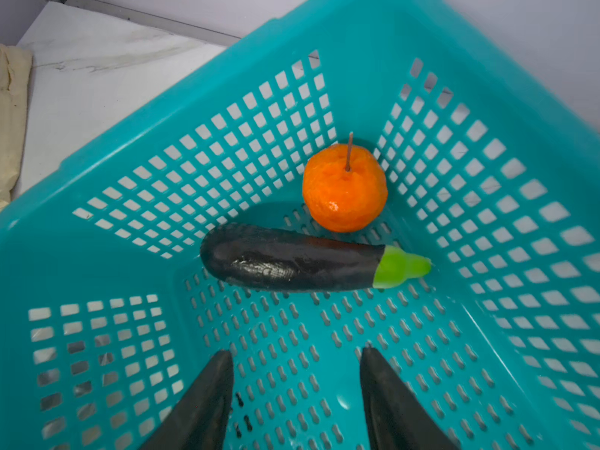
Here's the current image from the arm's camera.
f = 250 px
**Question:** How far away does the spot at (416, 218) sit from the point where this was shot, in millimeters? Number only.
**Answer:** 184

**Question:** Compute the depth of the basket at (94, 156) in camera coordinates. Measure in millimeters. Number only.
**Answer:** 127

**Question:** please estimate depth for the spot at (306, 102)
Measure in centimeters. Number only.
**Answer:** 15.4

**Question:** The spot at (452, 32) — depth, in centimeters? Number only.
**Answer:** 10.9

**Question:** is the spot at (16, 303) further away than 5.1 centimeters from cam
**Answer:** Yes.

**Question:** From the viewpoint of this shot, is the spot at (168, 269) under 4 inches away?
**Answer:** No.

